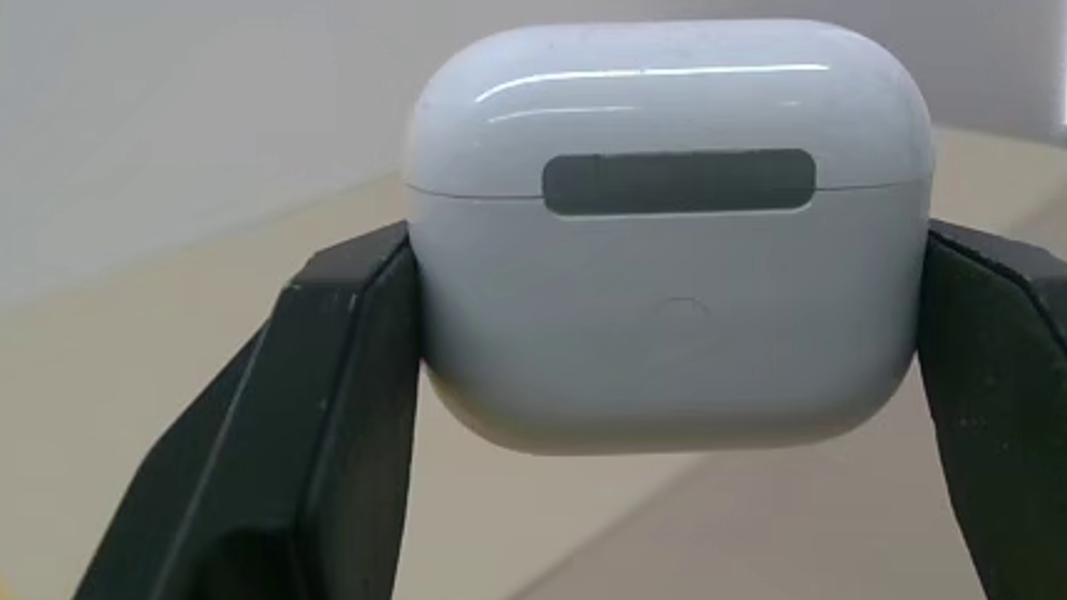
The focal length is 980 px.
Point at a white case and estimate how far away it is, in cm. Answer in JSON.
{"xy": [668, 216], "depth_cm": 8.8}
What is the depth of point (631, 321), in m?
0.088
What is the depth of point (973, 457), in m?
0.083
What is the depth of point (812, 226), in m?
0.088
